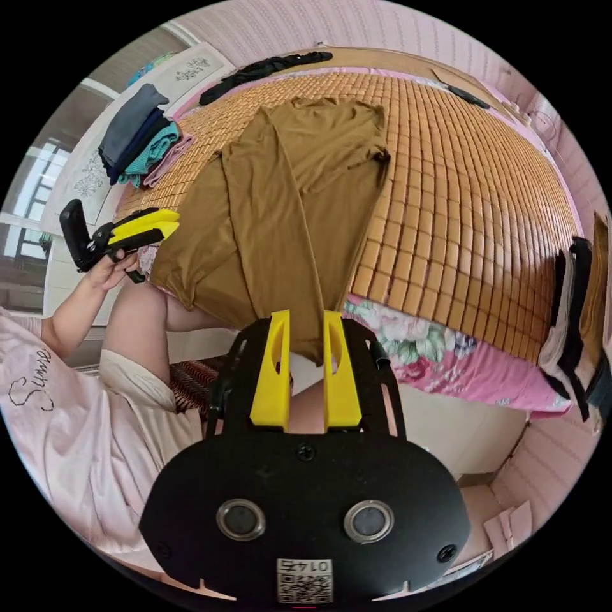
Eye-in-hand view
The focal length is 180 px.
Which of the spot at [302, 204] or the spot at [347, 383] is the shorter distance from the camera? the spot at [347, 383]
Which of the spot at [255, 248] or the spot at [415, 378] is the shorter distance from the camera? the spot at [415, 378]
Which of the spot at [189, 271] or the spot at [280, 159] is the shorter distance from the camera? the spot at [280, 159]
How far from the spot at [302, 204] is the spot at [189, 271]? 0.279 m
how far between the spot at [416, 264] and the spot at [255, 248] 0.256 m
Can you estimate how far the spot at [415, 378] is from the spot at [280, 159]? 0.465 m
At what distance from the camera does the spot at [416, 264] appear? 0.222 m
